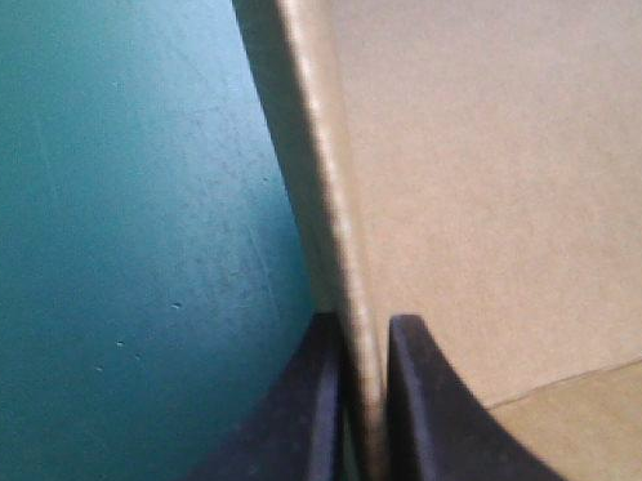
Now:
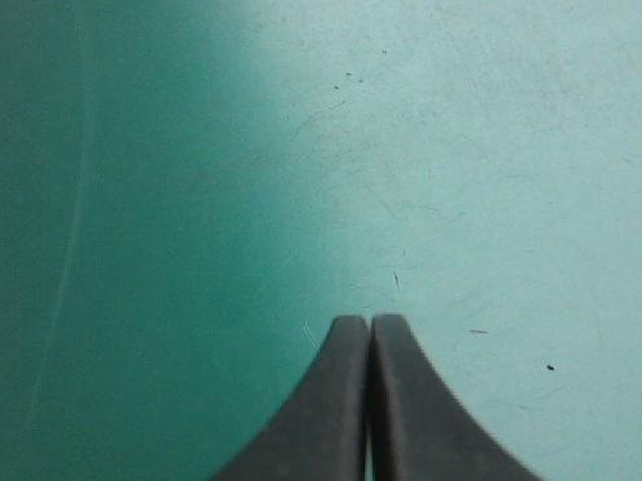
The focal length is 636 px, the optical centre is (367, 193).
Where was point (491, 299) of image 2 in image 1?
out of view
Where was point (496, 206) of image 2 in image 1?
out of view
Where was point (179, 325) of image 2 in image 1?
out of view
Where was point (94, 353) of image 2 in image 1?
out of view
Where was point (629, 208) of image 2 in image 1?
out of view
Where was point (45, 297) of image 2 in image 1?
out of view
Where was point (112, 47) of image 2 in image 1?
out of view
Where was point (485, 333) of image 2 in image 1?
out of view
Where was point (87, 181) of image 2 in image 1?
out of view
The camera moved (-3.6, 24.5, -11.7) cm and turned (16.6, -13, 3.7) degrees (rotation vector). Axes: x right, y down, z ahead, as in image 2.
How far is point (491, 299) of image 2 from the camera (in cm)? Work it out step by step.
Match in image 1: out of view, so can't triangulate
Depth ≈ 32.3 cm
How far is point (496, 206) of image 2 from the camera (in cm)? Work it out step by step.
Match in image 1: out of view, so can't triangulate
Depth ≈ 34.7 cm
